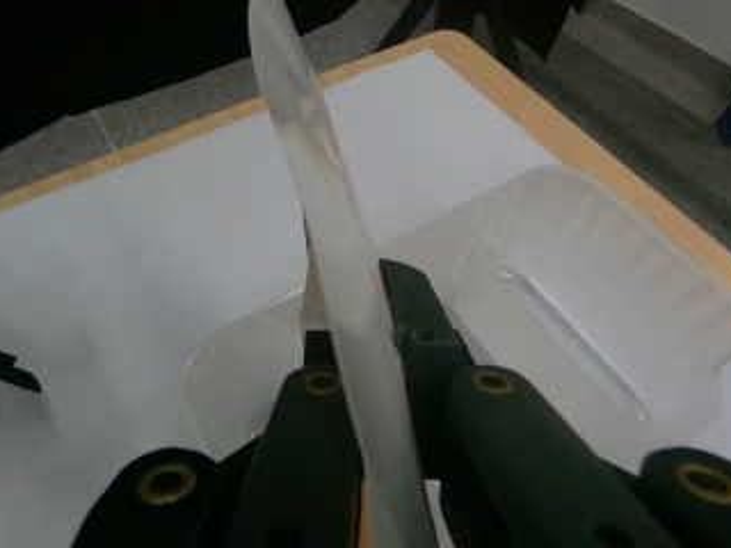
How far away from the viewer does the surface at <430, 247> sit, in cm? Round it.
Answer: 26 cm
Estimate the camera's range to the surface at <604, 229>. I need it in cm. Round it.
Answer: 27 cm
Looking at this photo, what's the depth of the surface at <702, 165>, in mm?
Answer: 1270 mm
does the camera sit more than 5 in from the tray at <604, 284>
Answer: yes
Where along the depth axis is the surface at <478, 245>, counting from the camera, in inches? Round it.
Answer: 12 in
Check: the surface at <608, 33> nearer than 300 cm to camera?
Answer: yes
